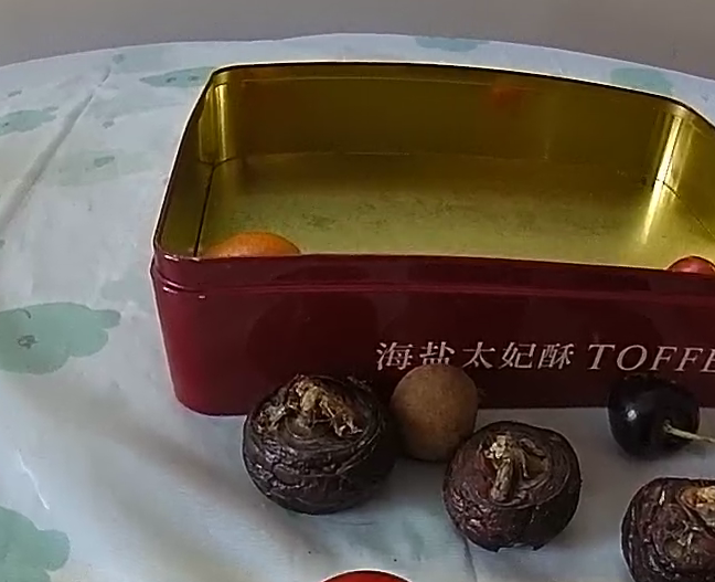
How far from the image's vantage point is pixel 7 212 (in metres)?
0.296

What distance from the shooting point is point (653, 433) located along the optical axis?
6.93 inches

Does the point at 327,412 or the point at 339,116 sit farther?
the point at 339,116

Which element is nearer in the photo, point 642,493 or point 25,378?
point 642,493

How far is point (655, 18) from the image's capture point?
64.2 centimetres

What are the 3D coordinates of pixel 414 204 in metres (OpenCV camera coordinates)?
(0.025, -0.039, 0.300)

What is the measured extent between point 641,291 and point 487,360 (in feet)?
0.158

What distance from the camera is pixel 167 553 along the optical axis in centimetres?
15.1

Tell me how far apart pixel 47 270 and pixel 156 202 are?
0.063 m

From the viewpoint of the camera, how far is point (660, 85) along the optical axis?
512 mm

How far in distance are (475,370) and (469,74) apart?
0.605 ft

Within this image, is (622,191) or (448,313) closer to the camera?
(448,313)

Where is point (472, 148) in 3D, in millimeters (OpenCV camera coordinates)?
(58, -75, 341)

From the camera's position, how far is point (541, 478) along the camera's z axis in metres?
0.153

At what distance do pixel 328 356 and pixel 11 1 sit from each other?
2.036ft

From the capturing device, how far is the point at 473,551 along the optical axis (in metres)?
0.156

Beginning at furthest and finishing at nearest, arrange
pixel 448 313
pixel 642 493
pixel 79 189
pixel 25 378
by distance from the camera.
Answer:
pixel 79 189 → pixel 25 378 → pixel 448 313 → pixel 642 493

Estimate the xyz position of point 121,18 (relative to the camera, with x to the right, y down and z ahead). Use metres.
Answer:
(-0.227, -0.285, 0.617)

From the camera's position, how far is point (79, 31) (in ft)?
2.027

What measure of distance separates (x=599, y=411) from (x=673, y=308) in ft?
0.137

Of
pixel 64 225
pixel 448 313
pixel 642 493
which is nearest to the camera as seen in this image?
pixel 642 493

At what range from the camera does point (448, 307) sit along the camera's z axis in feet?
0.579

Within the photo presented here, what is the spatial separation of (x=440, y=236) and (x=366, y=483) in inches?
5.58
